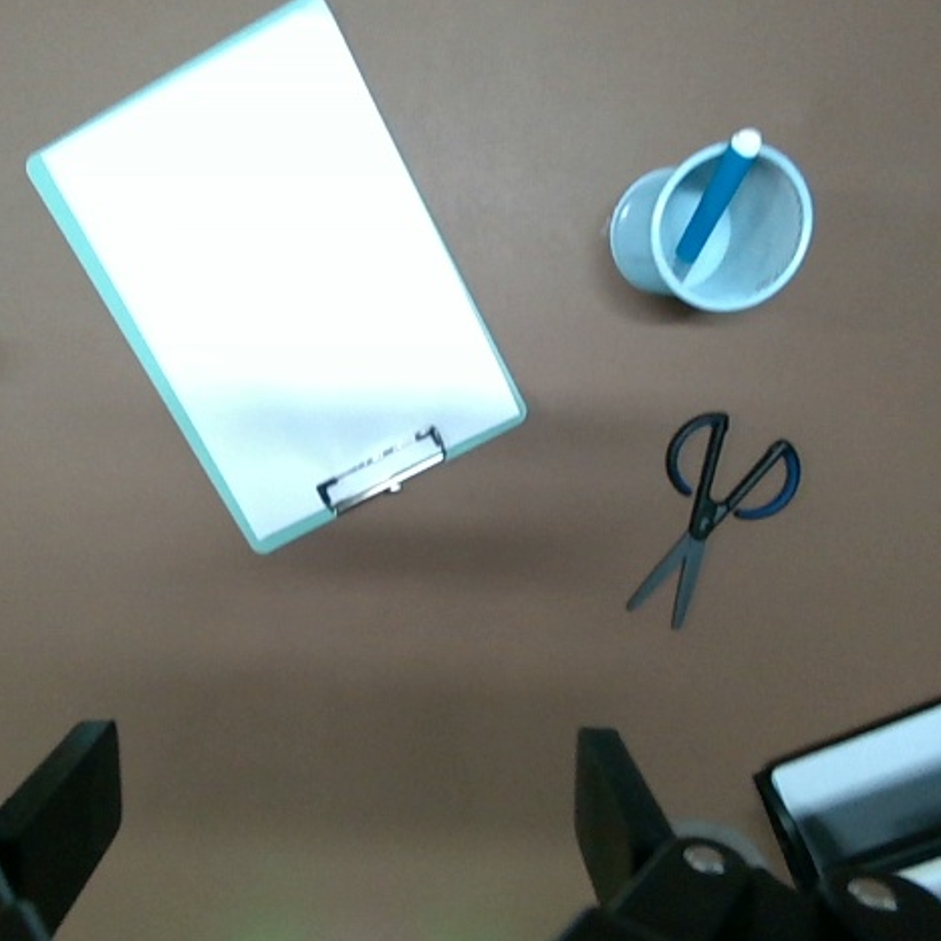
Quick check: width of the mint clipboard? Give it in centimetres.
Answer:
I'd say 22.0 cm.
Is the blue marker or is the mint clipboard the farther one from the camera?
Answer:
I'd go with the mint clipboard.
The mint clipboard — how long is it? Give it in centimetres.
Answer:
I'd say 31.1 cm.
